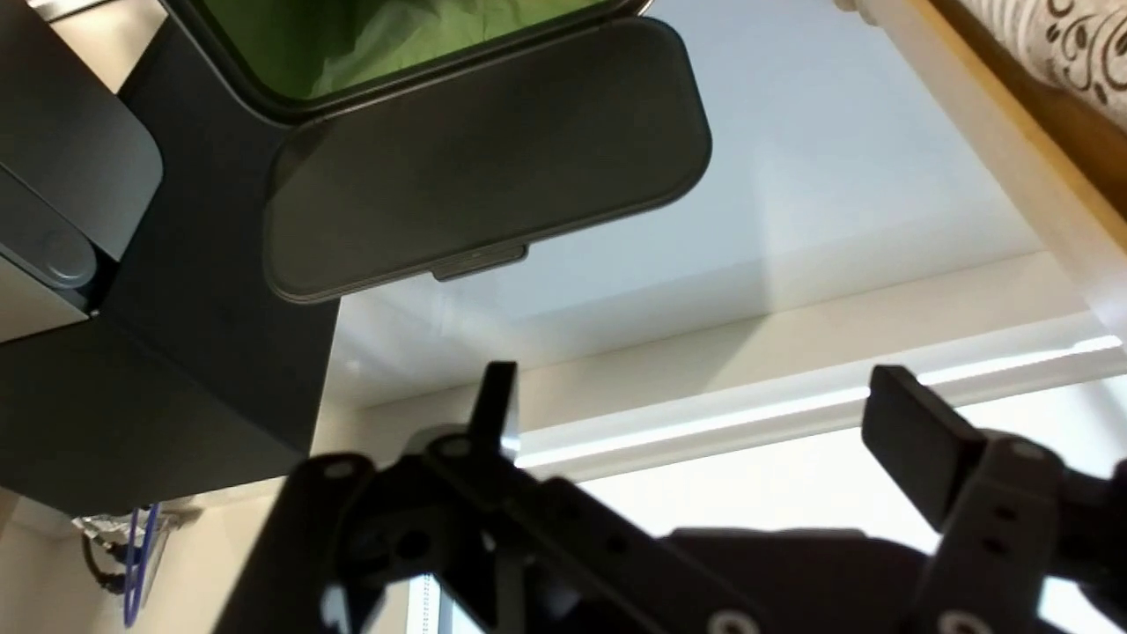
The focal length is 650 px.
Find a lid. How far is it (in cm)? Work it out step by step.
Position in the image: (553, 142)
Opposite edges: (266, 240), (698, 95)
Span in the image = √((698 - 266)² + (240 - 95)²) = 456 px
True span ≈ 23.0 cm
Distance = focal length · true span / span in the image = 650 · 23.0 / 456 = 32.8 cm
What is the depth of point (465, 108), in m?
0.333
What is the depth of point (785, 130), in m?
0.657
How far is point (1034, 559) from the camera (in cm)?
8.2
